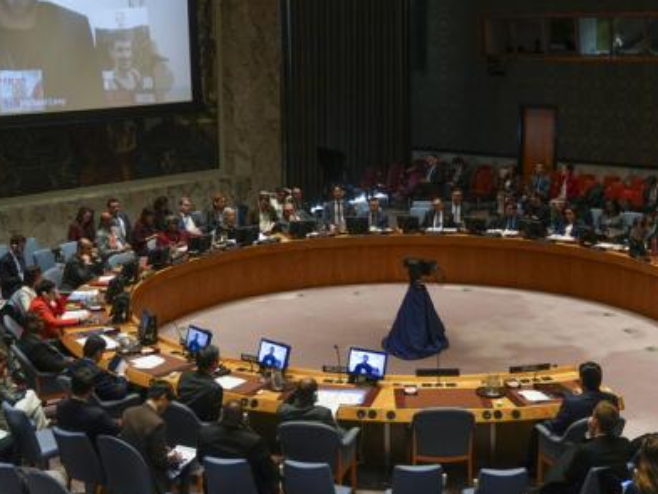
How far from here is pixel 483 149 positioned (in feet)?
73.4

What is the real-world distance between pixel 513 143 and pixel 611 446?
15.4m

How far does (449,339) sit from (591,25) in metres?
9.98

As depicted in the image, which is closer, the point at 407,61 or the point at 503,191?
the point at 503,191

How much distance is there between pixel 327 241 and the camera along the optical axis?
1503 cm

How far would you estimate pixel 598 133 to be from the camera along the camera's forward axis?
2054cm

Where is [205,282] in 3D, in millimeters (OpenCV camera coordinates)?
(-1559, 441, 13870)

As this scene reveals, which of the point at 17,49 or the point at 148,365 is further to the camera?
the point at 17,49

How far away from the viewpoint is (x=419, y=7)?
22915 millimetres

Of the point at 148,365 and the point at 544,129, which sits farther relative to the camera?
the point at 544,129

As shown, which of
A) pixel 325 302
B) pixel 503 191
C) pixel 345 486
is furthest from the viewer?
pixel 503 191

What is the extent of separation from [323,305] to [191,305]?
1728 mm

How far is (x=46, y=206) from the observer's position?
53.1ft

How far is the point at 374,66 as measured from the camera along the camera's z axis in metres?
22.3

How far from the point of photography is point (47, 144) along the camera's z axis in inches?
644

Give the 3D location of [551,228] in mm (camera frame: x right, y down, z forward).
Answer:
(3181, -263, 15581)

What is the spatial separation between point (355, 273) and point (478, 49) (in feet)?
27.9

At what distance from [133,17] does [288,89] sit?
4318mm

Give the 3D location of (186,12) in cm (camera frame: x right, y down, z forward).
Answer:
(-233, -384, 1789)

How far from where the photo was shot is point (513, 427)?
8.43 meters

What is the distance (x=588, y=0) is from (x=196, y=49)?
24.6 ft

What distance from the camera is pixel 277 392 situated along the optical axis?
862 centimetres

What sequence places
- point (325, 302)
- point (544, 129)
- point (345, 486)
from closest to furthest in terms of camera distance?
point (345, 486) → point (325, 302) → point (544, 129)
